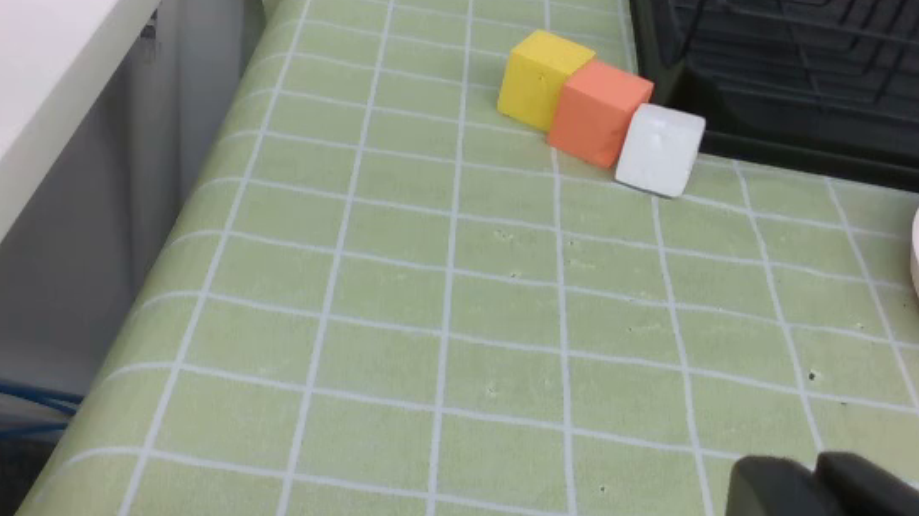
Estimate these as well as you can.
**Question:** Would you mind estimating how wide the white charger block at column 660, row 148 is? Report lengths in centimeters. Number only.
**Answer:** 3.3

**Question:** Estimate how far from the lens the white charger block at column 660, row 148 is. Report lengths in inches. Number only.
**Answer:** 19.2

